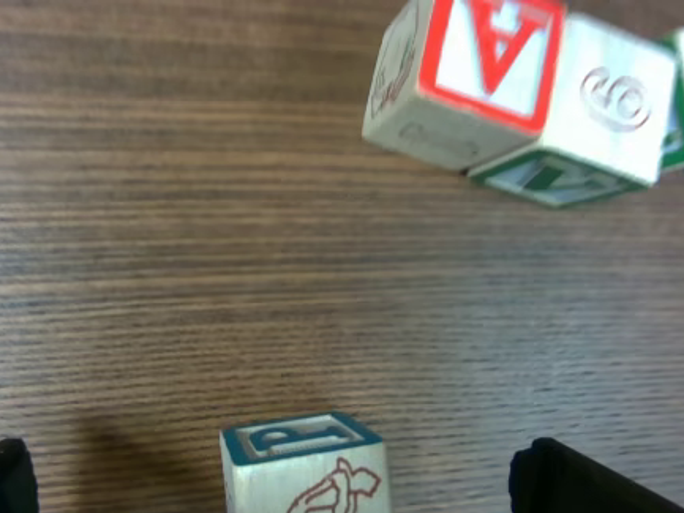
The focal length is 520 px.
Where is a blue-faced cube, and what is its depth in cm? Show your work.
Pixel: (304, 464)
Opposite edges: (228, 506), (389, 487)
Size in the image = √((389 − 228)² + (506 − 487)²) = 162 px
True size ≈ 3.0 cm
Depth = focal length × true size ÷ size in the image = 520 × 3.0 ÷ 162 = 9.6 cm
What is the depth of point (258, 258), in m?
0.123
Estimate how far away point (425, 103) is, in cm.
10.5
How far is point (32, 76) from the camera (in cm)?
11.5
